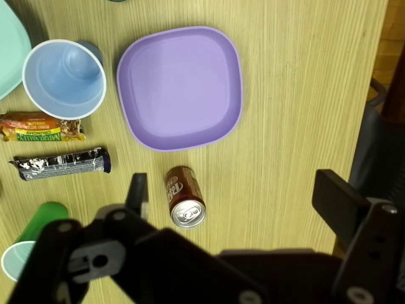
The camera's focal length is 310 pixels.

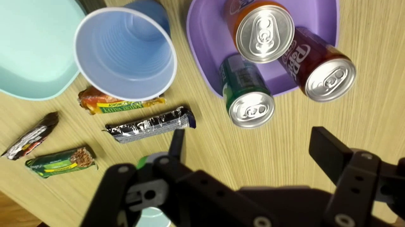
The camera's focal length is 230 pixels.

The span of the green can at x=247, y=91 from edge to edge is 5.0 cm.
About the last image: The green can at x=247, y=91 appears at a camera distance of 25.1 cm.
